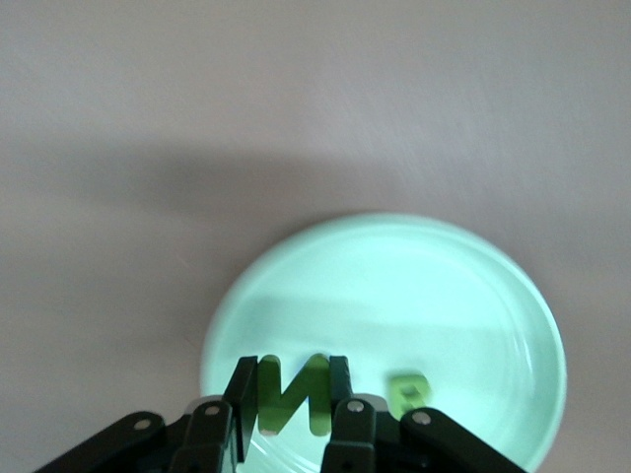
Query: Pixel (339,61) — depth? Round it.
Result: about 20 cm
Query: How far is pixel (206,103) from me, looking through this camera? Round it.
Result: about 20 cm
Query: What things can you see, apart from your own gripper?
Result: A plate and two green letters
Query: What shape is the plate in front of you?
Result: The plate is round.
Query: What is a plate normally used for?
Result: Serving or holding food
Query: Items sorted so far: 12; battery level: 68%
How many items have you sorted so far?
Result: 12 items
